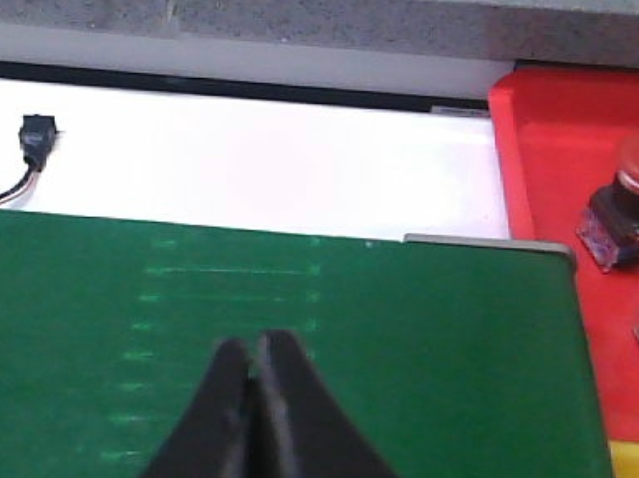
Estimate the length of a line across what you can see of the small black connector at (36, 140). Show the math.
Real size: about 3.2 cm
Opposite edges: (30, 164), (43, 116)
Size in pixels = sqrt((43 - 30)^2 + (164 - 116)^2) = 50 px
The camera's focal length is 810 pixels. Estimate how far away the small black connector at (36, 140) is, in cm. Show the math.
Distance from the camera = focal length * real size / size in pixels = 810 * 3.2 / 50 = 51.8 cm
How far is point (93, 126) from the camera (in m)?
0.543
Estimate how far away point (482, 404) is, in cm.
32.7
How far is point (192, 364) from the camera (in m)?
0.339
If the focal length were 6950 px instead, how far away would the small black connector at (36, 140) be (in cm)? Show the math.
Distance from the camera = focal length * real size / size in pixels = 6950 * 3.2 / 50 = 444.8 cm
